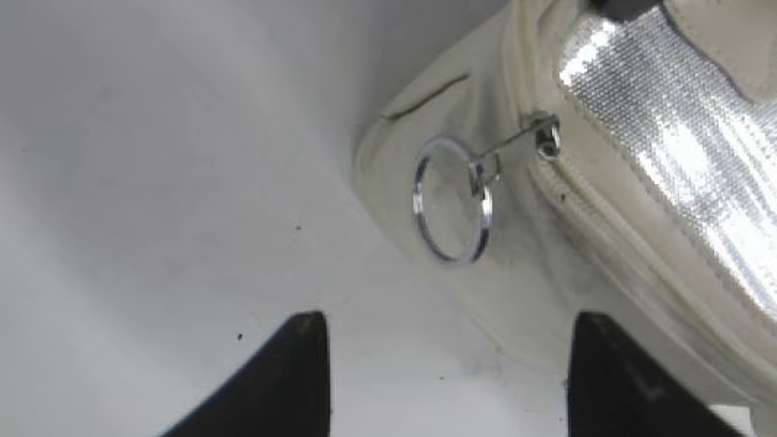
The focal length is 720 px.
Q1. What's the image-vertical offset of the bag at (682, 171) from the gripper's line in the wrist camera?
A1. Up by 0.9 cm.

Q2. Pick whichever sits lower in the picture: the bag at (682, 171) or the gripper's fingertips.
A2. The gripper's fingertips.

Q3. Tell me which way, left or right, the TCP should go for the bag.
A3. Right.

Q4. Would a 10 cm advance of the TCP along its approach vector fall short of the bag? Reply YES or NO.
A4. NO.

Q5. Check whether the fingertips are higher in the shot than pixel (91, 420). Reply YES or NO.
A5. YES.

